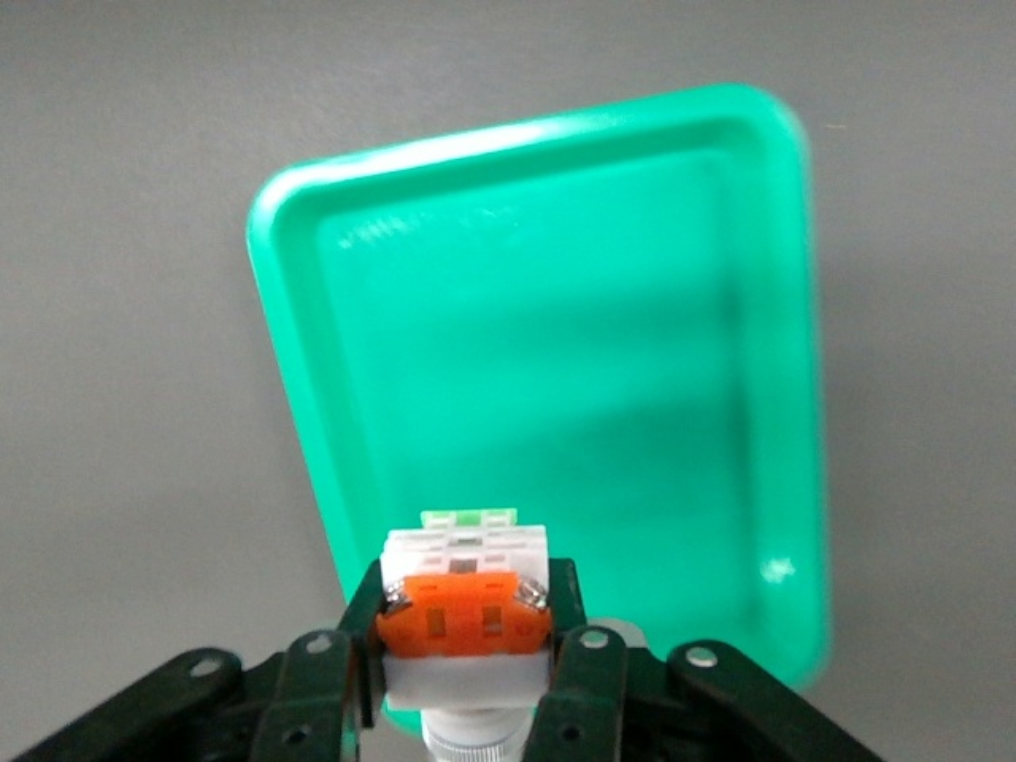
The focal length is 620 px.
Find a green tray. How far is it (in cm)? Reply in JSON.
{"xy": [548, 316], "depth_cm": 32.5}
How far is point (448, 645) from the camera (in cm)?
13.3
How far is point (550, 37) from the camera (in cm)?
29.1
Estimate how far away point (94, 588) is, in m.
0.38
